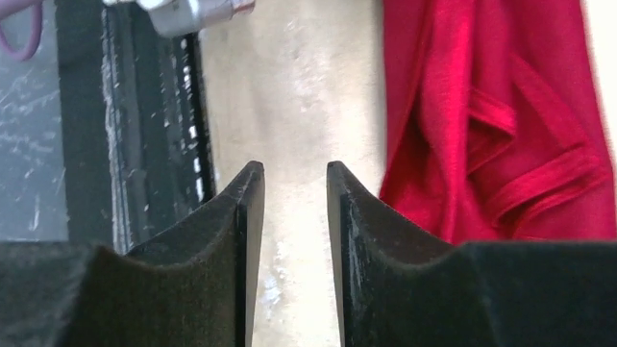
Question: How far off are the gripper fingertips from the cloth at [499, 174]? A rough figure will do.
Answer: Approximately 4 in.

